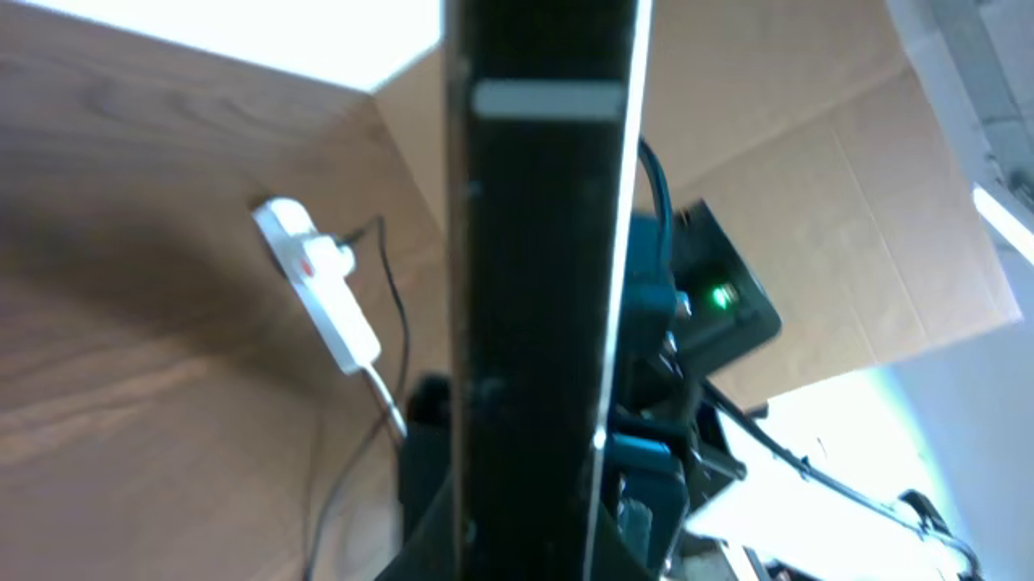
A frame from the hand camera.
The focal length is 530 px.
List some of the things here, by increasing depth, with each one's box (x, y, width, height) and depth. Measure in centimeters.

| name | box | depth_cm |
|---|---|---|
| white power strip | [254, 197, 127, 177] | 55.3 |
| cardboard box | [376, 0, 645, 405] | 77.3 |

